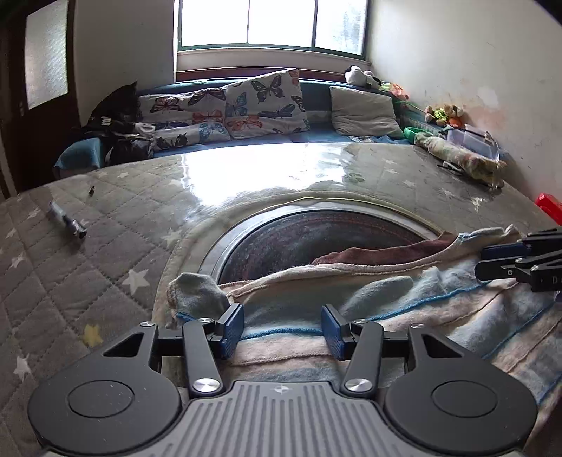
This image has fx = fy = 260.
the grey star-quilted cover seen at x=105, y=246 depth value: 21.6 cm.
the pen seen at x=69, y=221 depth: 23.2 cm.
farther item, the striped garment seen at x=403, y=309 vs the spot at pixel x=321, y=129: The spot at pixel x=321, y=129.
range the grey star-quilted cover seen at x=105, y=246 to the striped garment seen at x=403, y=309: 27.1 cm.
